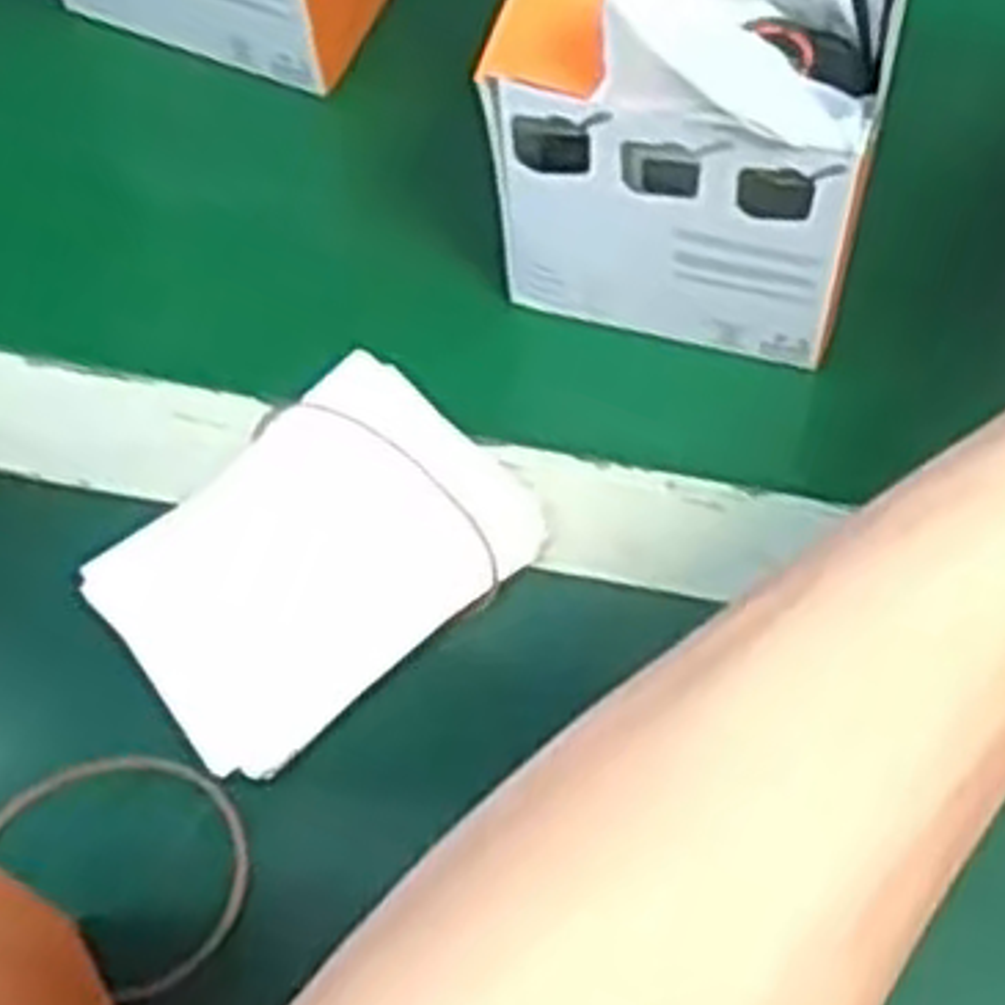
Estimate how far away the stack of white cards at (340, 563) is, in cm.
46.6
